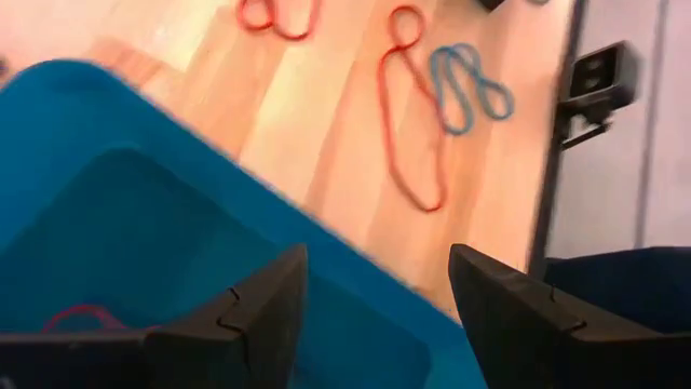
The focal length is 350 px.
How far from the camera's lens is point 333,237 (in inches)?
5.80

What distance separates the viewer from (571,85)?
300mm

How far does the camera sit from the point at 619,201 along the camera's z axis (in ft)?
5.641

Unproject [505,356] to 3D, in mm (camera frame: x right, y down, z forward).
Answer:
(34, 34, 76)

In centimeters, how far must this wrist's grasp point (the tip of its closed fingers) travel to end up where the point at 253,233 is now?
10.6

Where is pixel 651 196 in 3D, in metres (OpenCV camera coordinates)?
(1.607, -0.009, 1.834)

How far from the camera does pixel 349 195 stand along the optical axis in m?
0.222

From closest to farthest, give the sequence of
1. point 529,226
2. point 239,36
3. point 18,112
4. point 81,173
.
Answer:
point 18,112 < point 81,173 < point 239,36 < point 529,226

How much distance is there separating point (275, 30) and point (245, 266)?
14.3 cm

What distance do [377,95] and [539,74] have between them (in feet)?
0.560

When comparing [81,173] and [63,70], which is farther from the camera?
[81,173]

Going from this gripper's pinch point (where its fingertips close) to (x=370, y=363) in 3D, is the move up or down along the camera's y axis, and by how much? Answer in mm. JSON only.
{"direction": "down", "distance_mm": 82}

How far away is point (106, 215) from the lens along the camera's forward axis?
0.168 meters

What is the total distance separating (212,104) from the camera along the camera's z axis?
7.66 inches

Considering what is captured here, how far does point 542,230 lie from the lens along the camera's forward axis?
0.288 metres

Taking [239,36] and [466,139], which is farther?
[466,139]

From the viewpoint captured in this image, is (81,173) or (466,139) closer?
(81,173)

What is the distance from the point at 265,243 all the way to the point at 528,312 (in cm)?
15.3

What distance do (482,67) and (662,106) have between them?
7.919ft

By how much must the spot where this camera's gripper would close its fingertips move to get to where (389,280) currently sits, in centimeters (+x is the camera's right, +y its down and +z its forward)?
(0.8, 1.9, 5.1)

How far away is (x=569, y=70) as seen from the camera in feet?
1.011

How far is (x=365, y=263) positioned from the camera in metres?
0.156

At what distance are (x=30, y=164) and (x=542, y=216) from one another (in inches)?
12.83

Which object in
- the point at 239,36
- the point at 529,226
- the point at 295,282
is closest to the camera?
the point at 295,282

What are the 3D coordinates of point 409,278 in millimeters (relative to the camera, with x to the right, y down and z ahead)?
(41, 54, 233)

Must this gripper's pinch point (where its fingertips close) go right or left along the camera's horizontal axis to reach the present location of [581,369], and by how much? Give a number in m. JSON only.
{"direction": "right", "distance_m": 0.027}

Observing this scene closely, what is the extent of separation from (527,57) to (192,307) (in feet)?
1.058
